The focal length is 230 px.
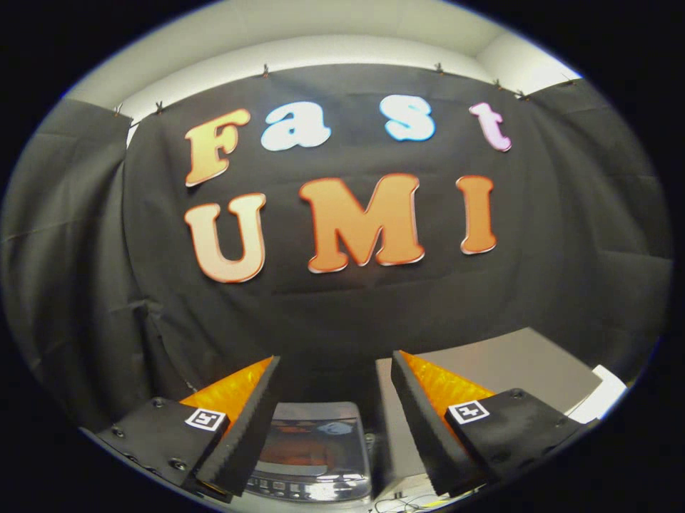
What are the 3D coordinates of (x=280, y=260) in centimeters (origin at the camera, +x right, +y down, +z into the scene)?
(-19.8, 1.4, 71.4)

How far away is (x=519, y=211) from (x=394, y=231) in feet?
1.868

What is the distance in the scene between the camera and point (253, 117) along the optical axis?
645 mm

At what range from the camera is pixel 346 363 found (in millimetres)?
764

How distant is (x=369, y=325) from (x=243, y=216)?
59.2 cm

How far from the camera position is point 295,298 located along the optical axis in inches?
28.83

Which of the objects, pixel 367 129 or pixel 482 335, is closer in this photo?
pixel 367 129

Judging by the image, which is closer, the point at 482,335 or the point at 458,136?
the point at 458,136

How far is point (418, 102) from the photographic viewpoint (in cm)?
64.8

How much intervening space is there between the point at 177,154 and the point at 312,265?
30.17 inches

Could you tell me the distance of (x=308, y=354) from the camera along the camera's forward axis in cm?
76.0

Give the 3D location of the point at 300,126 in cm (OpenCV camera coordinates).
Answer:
(-13.8, -51.3, 65.7)

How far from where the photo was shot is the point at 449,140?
66.8 cm

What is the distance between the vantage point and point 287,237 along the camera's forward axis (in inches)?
27.71

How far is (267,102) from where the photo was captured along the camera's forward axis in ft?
2.092

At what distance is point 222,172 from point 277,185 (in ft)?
0.742

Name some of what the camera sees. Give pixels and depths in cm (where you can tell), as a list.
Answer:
- washing machine (307, 448)
- pale tabletop (513, 363)
- black cloth wall (335, 306): 73.8 cm
